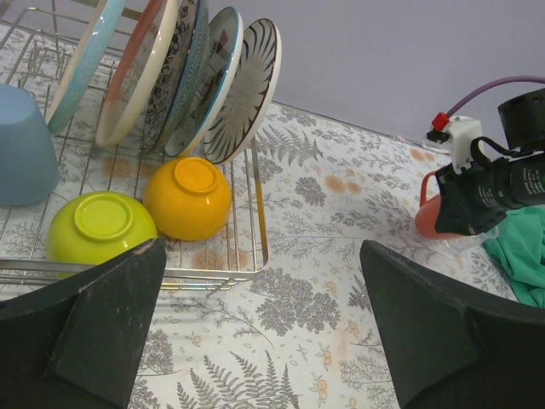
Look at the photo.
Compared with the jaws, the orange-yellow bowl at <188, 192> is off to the left.
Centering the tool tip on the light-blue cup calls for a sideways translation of 0.228 m left.
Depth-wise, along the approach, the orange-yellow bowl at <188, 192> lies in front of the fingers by 0.168 m.
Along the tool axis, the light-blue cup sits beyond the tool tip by 0.152 m.
